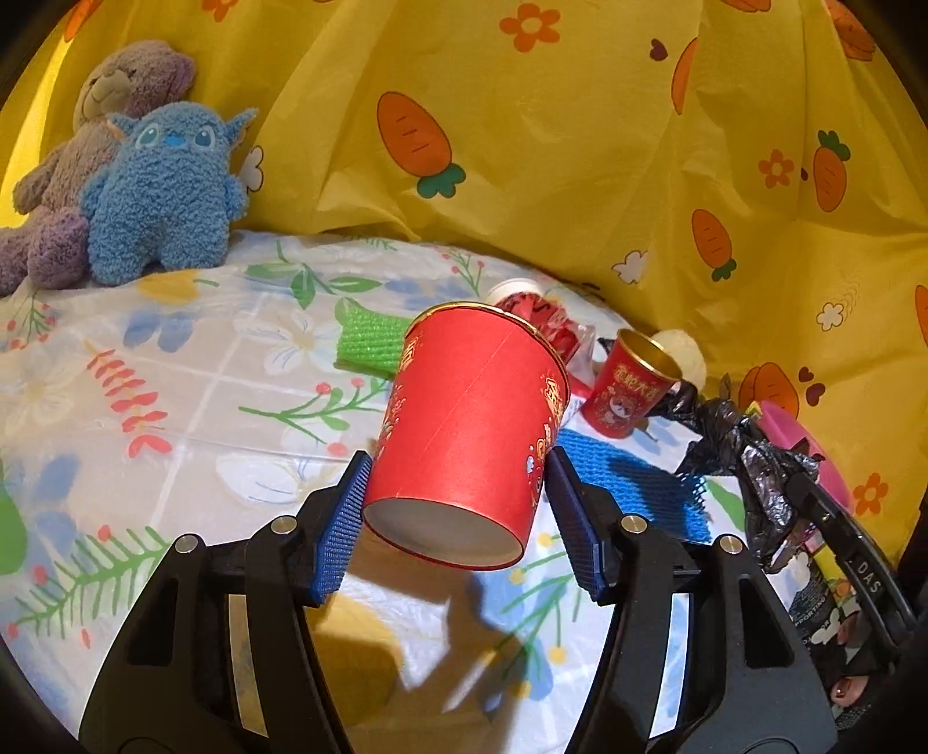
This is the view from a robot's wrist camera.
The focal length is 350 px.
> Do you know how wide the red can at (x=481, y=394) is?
53mm
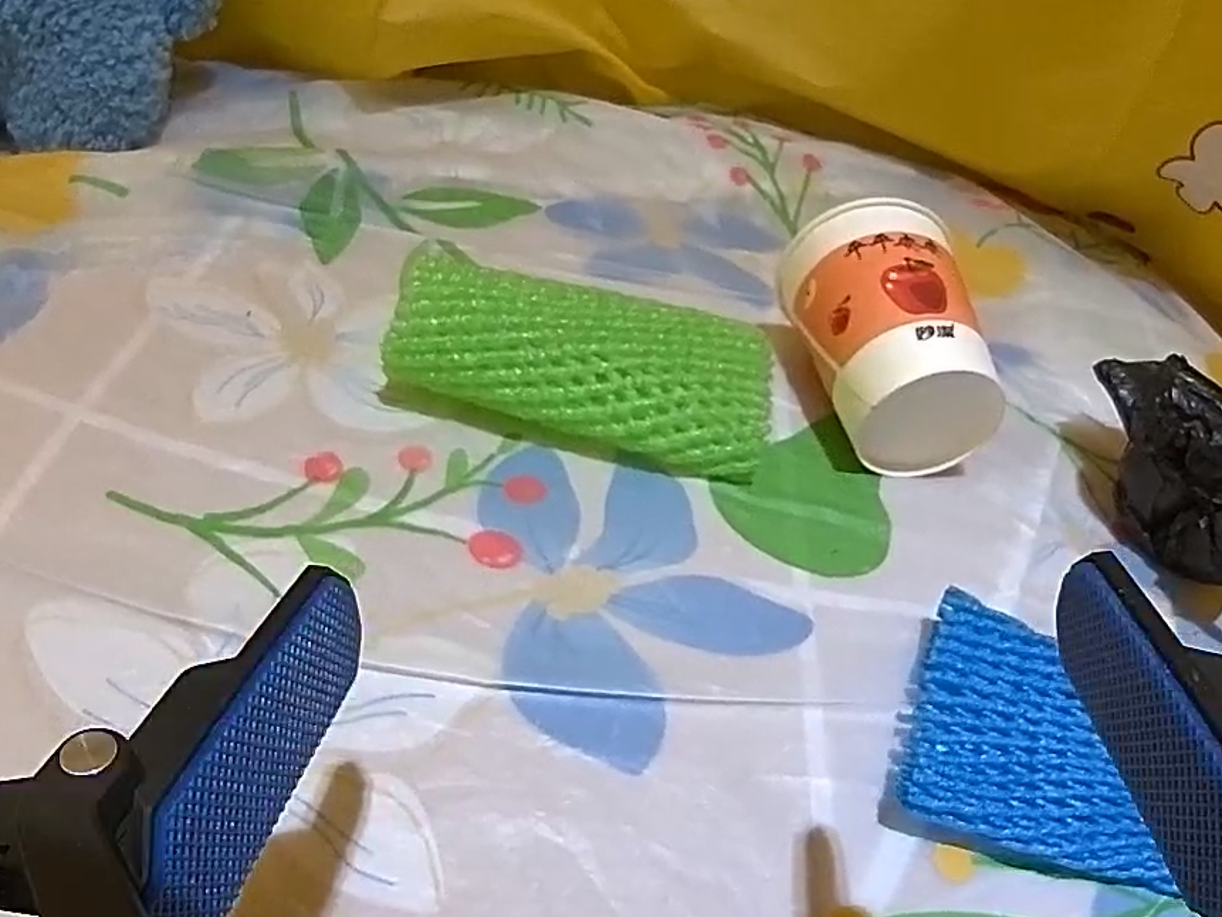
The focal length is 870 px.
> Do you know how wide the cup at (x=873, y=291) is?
56mm
